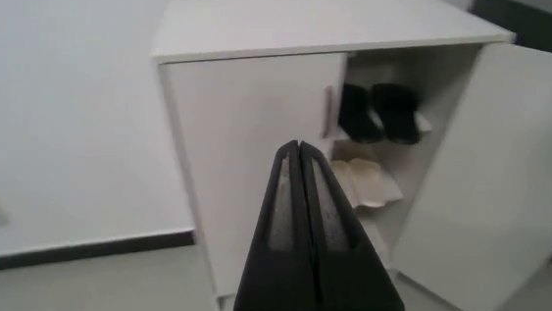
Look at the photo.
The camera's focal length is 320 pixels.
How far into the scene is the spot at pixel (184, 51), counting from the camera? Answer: 14.4in.
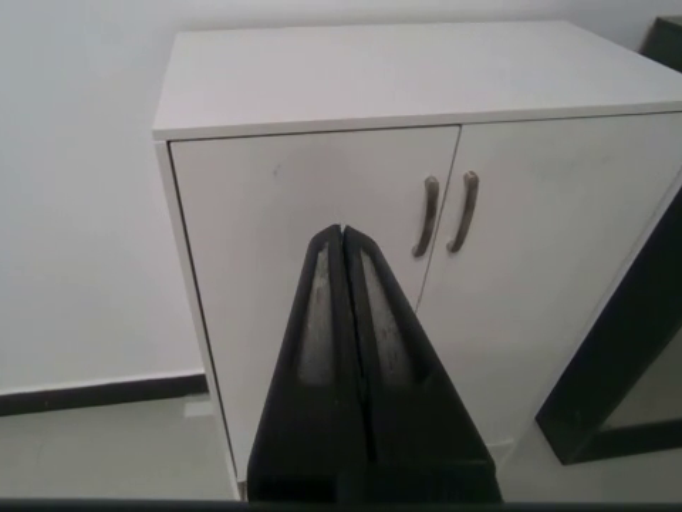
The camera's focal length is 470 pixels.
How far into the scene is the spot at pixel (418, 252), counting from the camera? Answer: 17.6in.
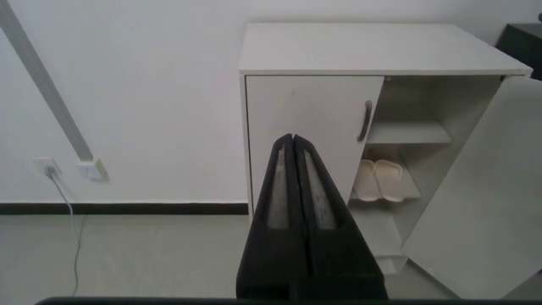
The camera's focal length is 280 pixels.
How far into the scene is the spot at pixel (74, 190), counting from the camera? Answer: 38.5in.
